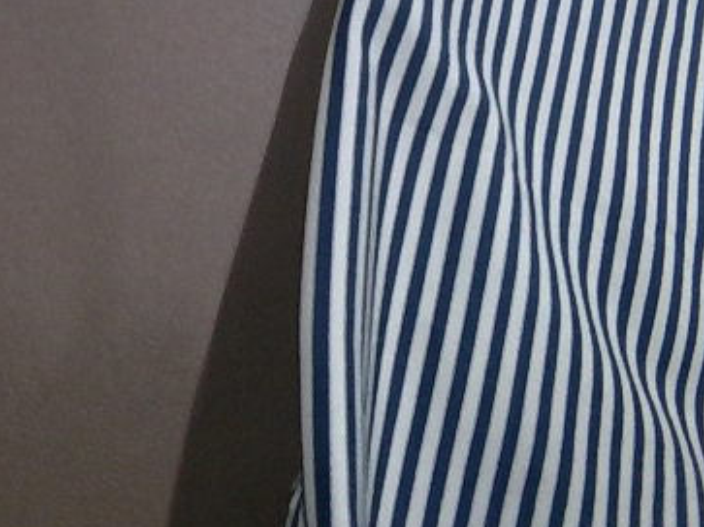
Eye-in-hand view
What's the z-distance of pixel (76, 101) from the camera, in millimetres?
approx. 173 mm
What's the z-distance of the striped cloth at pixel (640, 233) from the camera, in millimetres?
approx. 222 mm
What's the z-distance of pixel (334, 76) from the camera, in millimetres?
approx. 191 mm
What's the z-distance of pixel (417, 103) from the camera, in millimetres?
approx. 200 mm
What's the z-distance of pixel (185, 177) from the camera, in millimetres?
approx. 181 mm
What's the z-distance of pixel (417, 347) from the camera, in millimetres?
approx. 196 mm
